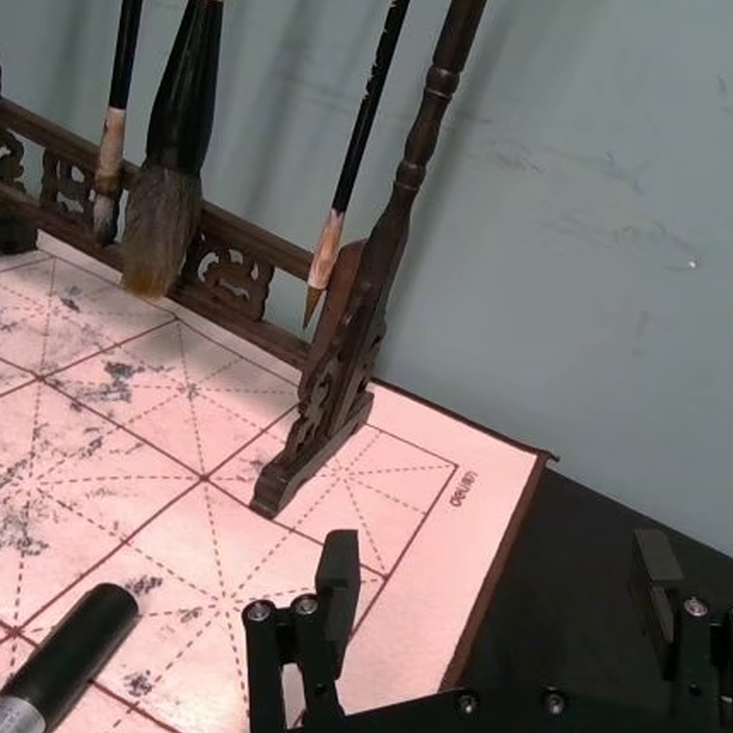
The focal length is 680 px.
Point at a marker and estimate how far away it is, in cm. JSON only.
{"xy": [67, 655], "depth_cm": 21.5}
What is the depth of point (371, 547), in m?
0.318
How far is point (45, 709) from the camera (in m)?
0.202
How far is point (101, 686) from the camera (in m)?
0.225
